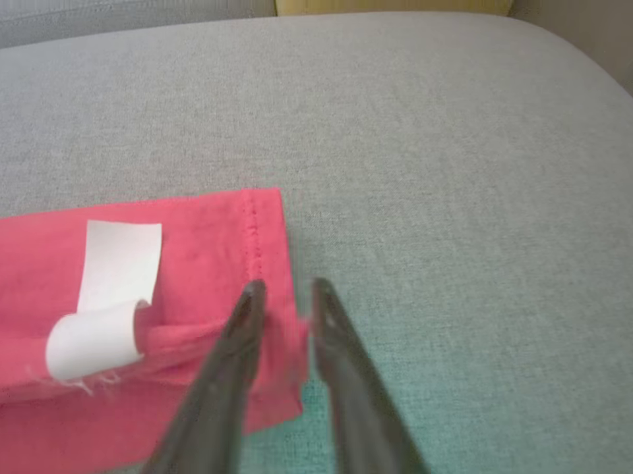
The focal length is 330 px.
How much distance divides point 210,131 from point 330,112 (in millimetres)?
79

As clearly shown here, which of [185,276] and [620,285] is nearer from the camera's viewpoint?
[185,276]

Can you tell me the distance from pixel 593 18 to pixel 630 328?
39.1cm

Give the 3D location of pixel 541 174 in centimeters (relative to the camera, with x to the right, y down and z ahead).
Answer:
(13.6, -3.7, 21.2)

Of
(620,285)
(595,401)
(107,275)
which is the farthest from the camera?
(620,285)

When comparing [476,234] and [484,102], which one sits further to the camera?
[484,102]

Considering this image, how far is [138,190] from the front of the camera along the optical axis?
0.174 metres

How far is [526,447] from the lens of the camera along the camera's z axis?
133mm

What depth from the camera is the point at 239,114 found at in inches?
8.47

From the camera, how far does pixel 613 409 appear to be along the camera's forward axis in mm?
145

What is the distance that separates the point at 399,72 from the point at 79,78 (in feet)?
0.787

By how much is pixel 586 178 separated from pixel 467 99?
91 mm

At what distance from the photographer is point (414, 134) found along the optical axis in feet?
0.717

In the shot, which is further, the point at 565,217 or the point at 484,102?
the point at 484,102

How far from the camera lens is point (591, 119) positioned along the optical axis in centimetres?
25.5

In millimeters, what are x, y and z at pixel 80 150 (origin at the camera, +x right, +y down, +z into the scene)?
(-143, -53, 188)

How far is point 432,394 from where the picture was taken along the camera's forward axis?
13.8 cm

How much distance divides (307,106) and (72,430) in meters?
0.214

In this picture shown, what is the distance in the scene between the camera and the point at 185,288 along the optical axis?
11.4 cm

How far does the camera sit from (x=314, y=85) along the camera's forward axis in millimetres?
240

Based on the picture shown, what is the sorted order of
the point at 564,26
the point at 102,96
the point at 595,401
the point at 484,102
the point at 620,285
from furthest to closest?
the point at 564,26 > the point at 484,102 > the point at 102,96 > the point at 620,285 > the point at 595,401

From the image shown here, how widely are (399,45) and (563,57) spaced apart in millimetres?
154

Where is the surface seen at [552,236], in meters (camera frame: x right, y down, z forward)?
(0.127, 0.000, 0.187)
